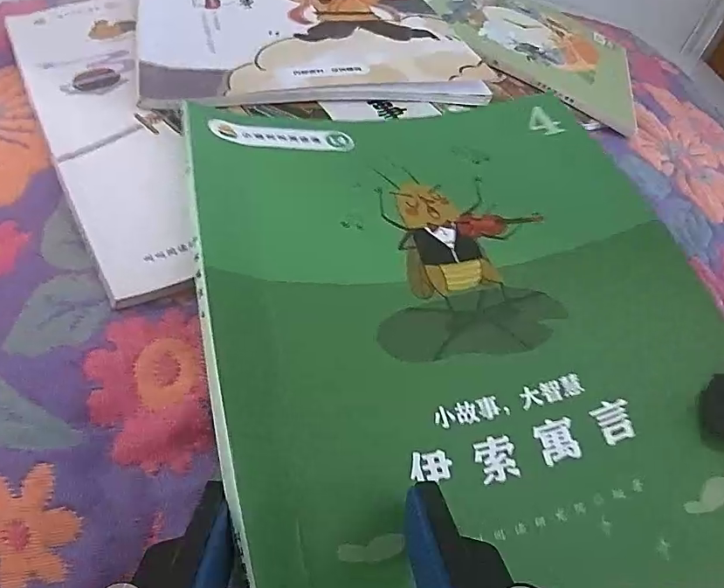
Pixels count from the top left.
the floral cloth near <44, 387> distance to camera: 124 millimeters
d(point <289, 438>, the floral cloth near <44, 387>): 68 millimeters
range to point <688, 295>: 164 millimeters
